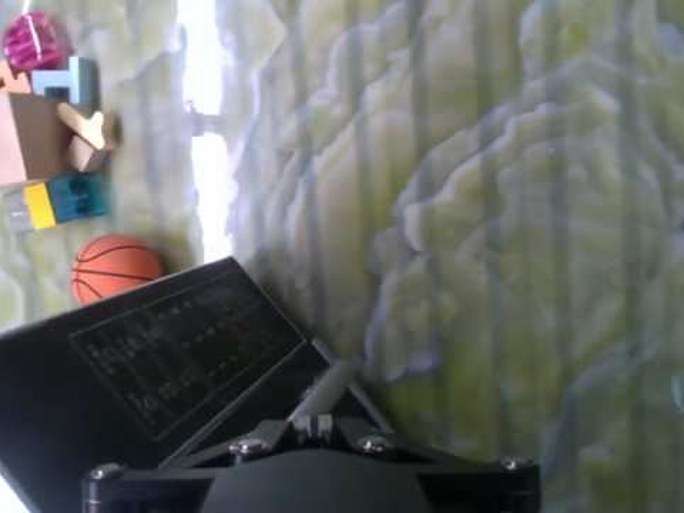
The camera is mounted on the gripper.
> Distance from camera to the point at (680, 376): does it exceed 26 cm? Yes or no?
Yes.
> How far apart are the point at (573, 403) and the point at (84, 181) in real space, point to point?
Best guess: 37.3 cm.
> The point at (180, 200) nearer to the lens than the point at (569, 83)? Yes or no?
No.
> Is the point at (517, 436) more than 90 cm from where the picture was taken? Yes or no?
No.
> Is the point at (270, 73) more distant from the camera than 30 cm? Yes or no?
Yes.
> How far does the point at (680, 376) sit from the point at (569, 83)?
Somewhere around 18.8 cm.
